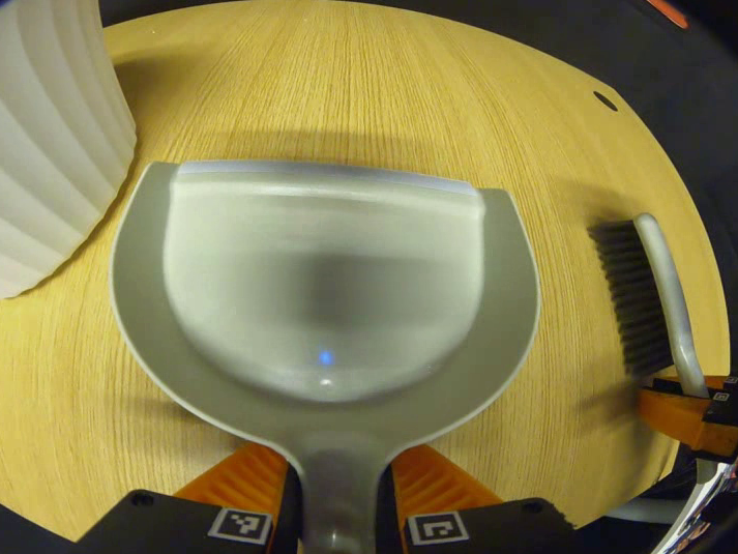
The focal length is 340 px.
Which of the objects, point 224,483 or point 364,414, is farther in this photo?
point 364,414

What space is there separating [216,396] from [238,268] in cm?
6.5

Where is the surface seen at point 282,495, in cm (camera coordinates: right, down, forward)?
(-2.4, 7.2, 7.4)

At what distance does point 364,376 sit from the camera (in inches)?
5.40

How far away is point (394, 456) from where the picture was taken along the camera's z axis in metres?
0.10

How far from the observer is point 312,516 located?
76 mm

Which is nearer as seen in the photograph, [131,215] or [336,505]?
[336,505]

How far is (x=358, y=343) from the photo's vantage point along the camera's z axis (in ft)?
0.47

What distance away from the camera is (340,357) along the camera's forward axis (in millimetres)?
140

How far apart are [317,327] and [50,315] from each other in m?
0.16

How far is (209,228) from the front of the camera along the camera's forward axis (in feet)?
0.47

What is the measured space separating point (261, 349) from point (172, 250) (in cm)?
6.9

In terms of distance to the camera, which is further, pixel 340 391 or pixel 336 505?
pixel 340 391

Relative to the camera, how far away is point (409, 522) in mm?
60

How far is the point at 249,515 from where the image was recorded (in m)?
0.06

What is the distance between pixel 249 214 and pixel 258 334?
64 millimetres

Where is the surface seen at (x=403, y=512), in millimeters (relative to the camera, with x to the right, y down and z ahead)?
(12, 73, 70)
